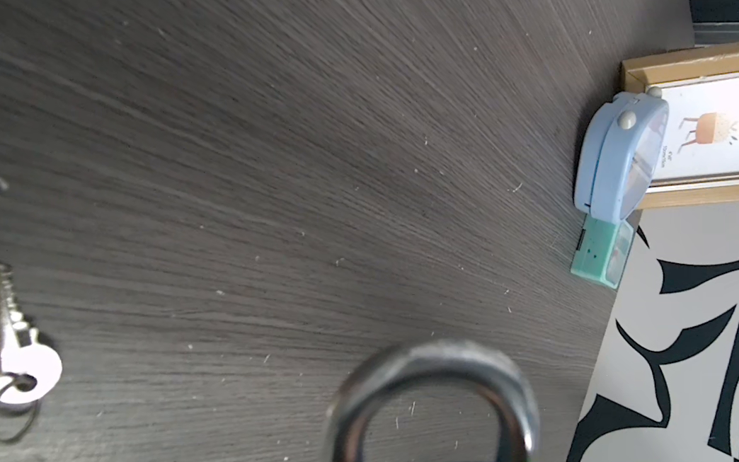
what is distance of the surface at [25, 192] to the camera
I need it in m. 0.133 metres, roughly.
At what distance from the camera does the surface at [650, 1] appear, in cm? About 42.1 centimetres from the camera.
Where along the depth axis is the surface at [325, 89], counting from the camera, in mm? It's about 190 millimetres away.
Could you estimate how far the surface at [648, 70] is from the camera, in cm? I'd estimate 38.2 centimetres.
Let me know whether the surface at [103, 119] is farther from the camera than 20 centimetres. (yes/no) no
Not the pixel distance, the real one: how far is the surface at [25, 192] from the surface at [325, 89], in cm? About 10.0 centimetres.
